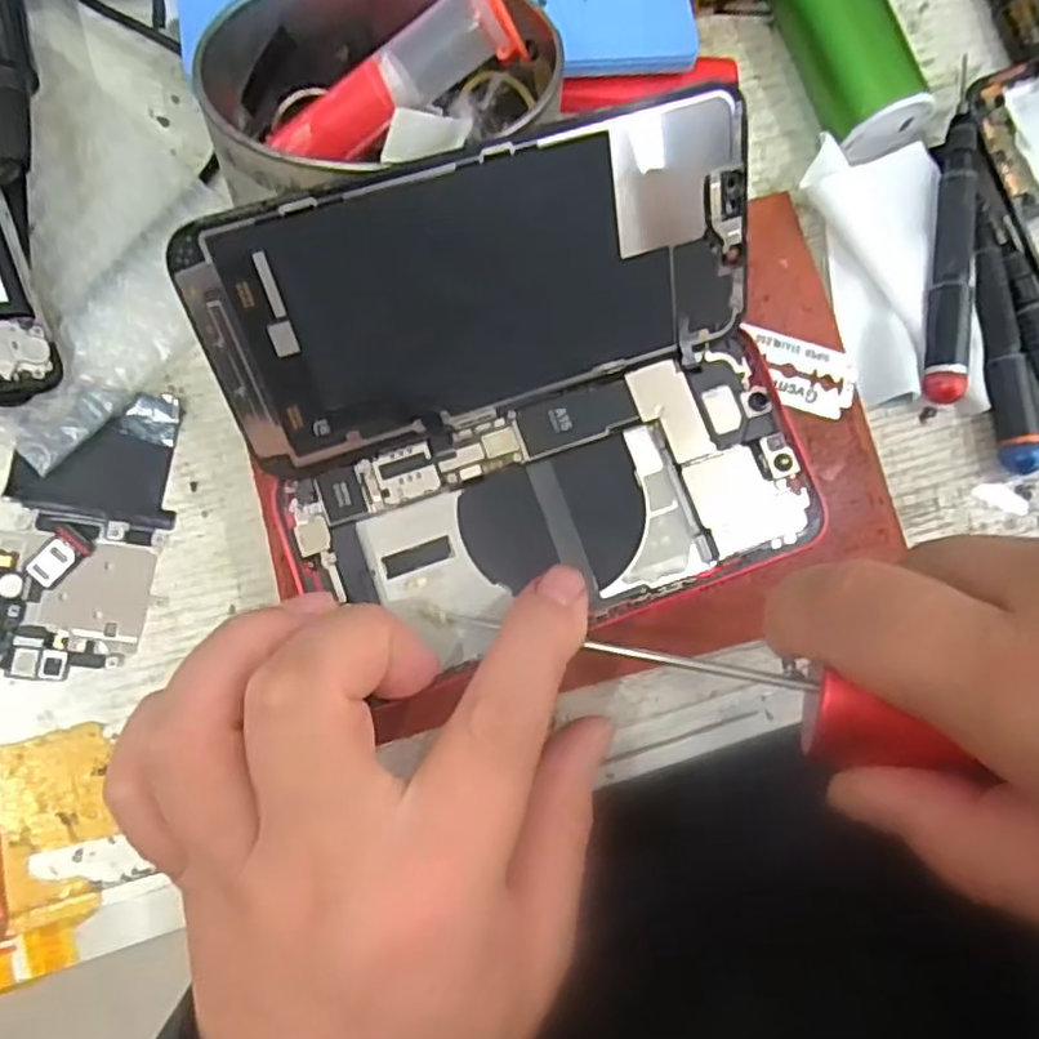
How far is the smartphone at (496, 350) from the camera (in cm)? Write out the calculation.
Edges: (167, 275), (745, 119)
Actual size across the line of sight ~ 15.9 cm
Size in pixels = sqrt((745 - 167)**2 + (275 - 119)**2) = 599 px
Focal length ~ 790 px
Depth = focal length * actual size / size in pixels = 790 * 15.9 / 599 = 21.0 cm
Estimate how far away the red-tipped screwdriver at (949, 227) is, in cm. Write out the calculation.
Edges: (964, 85), (946, 405)
Actual size across the line of sight ~ 11.4 cm
Size in pixels = sqrt((964 - 946)**2 + (405 - 85)**2) = 321 px
Depth = focal length * actual size / size in pixels = 790 * 11.4 / 321 = 28.1 cm
